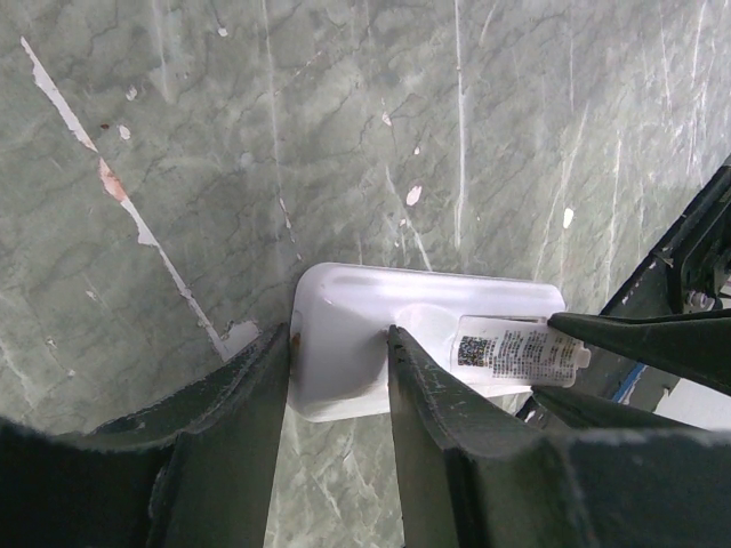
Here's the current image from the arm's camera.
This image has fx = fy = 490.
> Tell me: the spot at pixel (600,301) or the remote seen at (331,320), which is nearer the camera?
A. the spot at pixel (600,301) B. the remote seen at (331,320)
B
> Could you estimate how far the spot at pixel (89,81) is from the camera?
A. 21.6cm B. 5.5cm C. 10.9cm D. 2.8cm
C
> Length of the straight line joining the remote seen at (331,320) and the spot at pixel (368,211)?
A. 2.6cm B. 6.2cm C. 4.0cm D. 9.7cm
C
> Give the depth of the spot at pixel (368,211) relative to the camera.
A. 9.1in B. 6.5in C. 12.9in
B
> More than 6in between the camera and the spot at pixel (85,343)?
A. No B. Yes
A
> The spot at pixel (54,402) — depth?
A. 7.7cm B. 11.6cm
B
